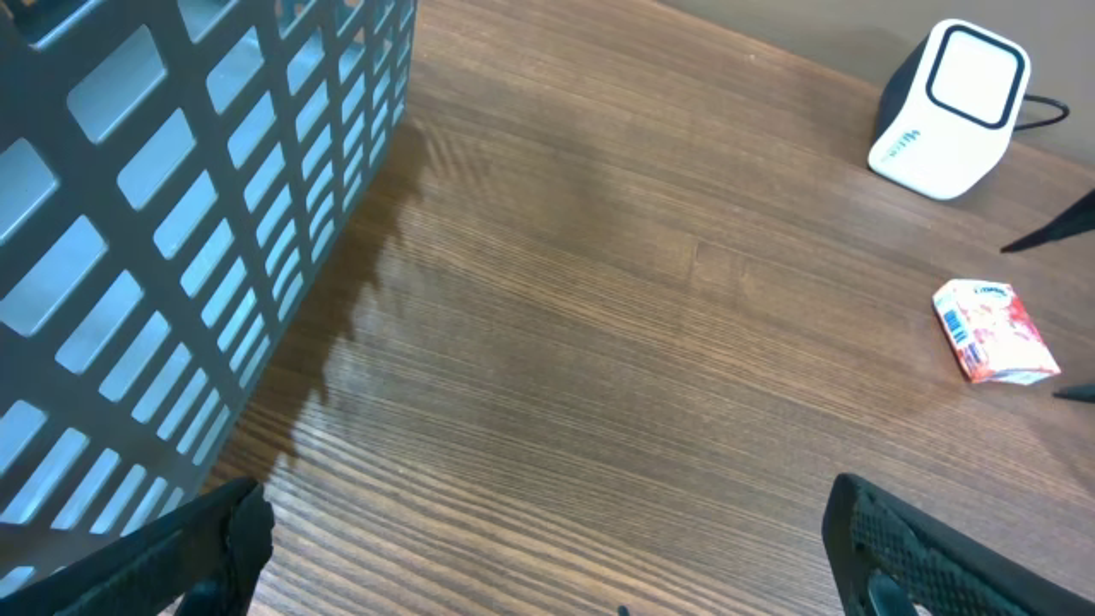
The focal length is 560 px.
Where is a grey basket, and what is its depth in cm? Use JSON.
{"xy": [199, 112], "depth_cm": 14.1}
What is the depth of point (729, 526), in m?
0.312
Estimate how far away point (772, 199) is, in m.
0.448
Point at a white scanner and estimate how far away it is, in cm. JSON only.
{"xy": [955, 88], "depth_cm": 45.3}
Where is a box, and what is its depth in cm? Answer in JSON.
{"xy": [998, 344], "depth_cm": 38.3}
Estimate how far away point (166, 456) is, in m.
0.197
